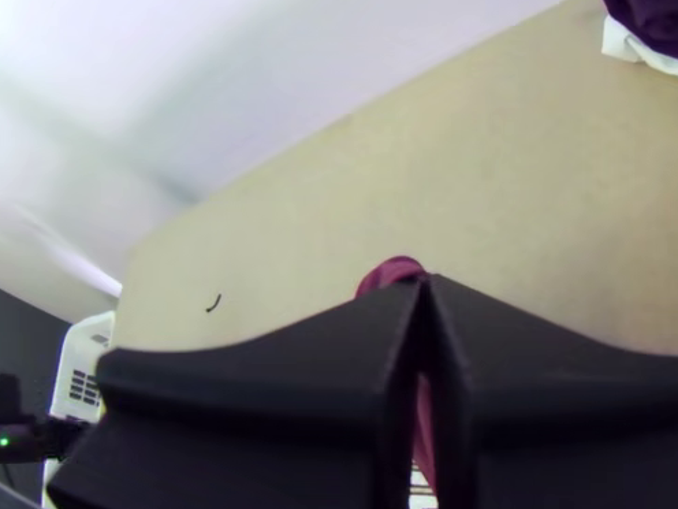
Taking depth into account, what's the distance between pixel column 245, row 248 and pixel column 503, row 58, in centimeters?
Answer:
Pixel column 503, row 58 lies at a distance from pixel column 245, row 248 of about 37.2 cm.
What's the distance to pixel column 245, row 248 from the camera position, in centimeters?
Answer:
In camera coordinates, pixel column 245, row 248 has a depth of 57.9 cm.
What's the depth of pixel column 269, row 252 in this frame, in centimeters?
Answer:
Pixel column 269, row 252 sits 53.4 cm from the camera.
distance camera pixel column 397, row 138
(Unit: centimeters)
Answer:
The range from the camera to pixel column 397, row 138 is 45.2 cm.
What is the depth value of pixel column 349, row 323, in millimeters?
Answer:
Pixel column 349, row 323 has a depth from the camera of 70 mm.
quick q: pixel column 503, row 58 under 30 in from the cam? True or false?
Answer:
true
